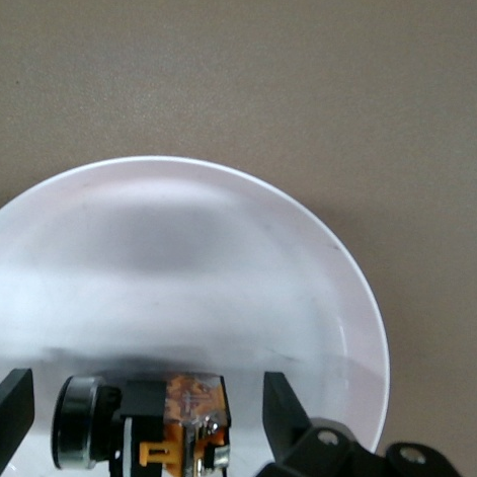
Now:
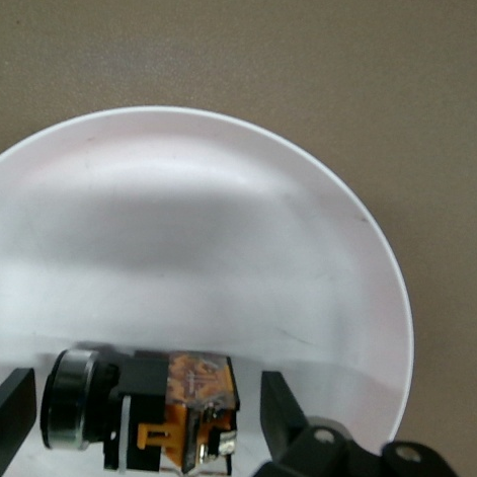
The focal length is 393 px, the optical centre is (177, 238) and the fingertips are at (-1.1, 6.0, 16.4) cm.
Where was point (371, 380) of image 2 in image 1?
[356, 382]
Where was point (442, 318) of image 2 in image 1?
[418, 331]
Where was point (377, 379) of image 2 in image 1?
[361, 381]
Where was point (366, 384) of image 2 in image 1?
[351, 390]
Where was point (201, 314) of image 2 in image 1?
[194, 335]
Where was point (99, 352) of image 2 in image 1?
[102, 377]
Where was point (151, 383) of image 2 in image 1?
[150, 404]
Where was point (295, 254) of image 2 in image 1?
[278, 278]
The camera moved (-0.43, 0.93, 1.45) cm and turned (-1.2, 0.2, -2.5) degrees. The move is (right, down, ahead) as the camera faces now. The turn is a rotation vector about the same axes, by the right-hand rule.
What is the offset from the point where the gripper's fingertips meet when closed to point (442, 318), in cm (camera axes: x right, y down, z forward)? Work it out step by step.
Match in image 1: (418, 331)
Lens distortion: small
Corrected for the turn = (418, 331) rotated by (1.2, -0.2, 2.5) degrees = (411, 332)
Parallax in x = 411 - 442 = -31 px
Pixels from centre = 411 - 177 = 234 px
Depth = (focal length * move right - pixels from centre * move ahead) / parallax = (393 * (-0.43) - 234 * 1.45) / (-31) = (-168.99 - 339.3) / (-31) = -508.29 / (-31) = 16.4 cm
Right of the camera ~ 11.2 cm
Down from the camera ~ 3.4 cm
Offset = (right, down, depth) - fingertips = (11.2, 3.4, 16.4) - (-1.1, 6.0, 16.4) = (12.3, -2.6, 0.0) cm
Is that point where the fingertips would close? no
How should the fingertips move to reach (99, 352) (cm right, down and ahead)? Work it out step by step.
Match in image 1: (102, 377)
Lens distortion: small
Corrected for the turn = (102, 377) rotated by (1.2, -0.2, 2.5) degrees = (95, 365)
Parallax in y = 365 - 352 = 13 px
Pixels from centre = 365 - 238 = 127 px
Depth = (focal length * move down - pixels from centre * move ahead) / parallax = (393 * 0.93 - 127 * 1.45) / 13 = (365.49 - 184.15) / 13 = 181.34 / 13 = 13.9 cm
Right of the camera = (x - centre x) * depth / focal length = (99 - 177) * 13.9 / 393 = -2.8 cm
Down from the camera = (y - centre y) * depth / focal length = (352 - 238) * 13.9 / 393 = 4.0 cm
Offset = (right, down, depth) - fingertips = (-2.8, 4.0, 13.9) - (-1.1, 6.0, 16.4) = (-1.7, -2.0, -2.5) cm
Is that point where the fingertips would close? no
